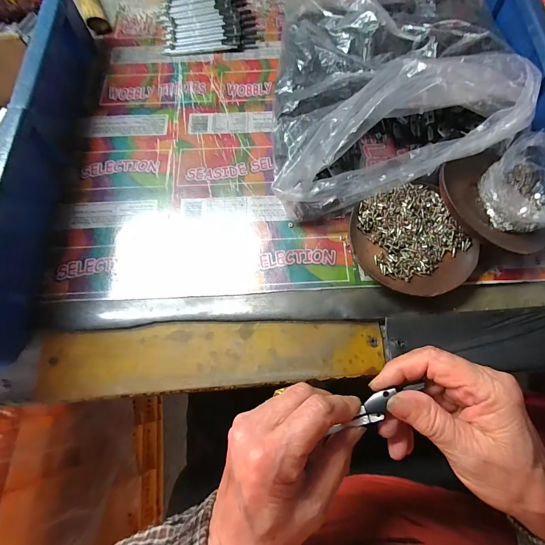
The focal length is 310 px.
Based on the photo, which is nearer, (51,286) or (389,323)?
(389,323)

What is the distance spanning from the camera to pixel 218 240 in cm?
30.5

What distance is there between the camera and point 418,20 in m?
0.342

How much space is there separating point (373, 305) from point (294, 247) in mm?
91

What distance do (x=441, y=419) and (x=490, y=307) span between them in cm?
13.9

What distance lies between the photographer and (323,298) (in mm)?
268

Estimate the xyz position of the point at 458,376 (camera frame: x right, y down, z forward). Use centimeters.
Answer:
(11.2, 6.3, 17.2)

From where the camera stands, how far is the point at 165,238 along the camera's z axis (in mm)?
309

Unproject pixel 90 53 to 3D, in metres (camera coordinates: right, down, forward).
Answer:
(-0.215, -0.263, 0.403)

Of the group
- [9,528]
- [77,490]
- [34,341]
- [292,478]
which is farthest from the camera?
[77,490]

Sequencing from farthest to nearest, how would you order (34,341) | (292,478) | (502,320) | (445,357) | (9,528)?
(9,528), (34,341), (502,320), (445,357), (292,478)

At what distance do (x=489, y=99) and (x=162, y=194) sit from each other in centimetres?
33.1

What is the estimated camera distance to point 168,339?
0.275 m

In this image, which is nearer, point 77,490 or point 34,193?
point 34,193

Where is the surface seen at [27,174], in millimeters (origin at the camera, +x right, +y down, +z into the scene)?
(-206, -82, 288)

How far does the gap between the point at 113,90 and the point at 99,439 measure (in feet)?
1.720

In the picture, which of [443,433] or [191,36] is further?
[191,36]

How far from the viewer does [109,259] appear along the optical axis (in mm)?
312

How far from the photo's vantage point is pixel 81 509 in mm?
487

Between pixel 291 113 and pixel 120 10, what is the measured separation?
0.301m

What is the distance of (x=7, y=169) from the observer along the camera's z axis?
26.7cm

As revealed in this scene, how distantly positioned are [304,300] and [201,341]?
3.79 inches

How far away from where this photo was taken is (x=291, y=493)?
16.1 centimetres
